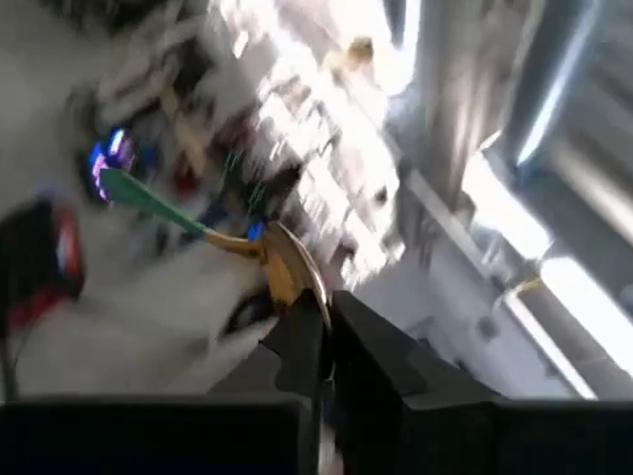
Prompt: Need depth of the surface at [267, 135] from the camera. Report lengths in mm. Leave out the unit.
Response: 3928

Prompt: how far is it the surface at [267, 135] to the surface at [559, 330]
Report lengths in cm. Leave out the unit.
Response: 284.3

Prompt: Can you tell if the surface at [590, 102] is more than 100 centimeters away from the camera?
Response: yes

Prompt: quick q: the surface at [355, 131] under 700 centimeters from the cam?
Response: yes

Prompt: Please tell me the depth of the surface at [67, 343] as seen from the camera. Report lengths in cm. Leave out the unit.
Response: 209.0

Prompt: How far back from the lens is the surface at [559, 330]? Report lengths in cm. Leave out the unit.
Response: 325.8

